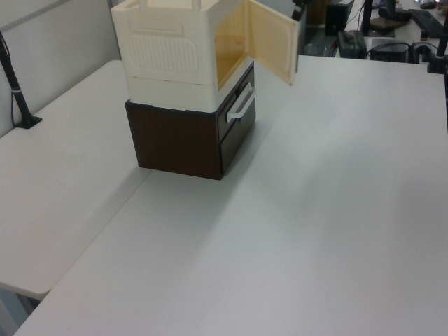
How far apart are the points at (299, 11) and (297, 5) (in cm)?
1.8
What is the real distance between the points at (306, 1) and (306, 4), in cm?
1.4
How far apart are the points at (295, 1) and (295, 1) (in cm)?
0.2
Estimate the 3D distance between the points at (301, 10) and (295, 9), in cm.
1.4
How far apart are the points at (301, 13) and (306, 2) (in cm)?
2.9
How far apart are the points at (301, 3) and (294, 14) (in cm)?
4.5
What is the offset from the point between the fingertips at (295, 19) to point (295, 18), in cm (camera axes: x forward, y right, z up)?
-0.7, -0.3, -0.1
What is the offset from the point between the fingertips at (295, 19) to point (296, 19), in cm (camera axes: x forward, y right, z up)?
-0.8, 0.0, -0.5
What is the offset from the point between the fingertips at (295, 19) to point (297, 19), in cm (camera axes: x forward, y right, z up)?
-1.0, 0.2, -0.3
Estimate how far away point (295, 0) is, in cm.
104.0
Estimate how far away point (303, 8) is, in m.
1.067
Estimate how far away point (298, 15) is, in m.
1.076
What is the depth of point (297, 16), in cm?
107.5
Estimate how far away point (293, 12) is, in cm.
107.4
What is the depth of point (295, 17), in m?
1.077
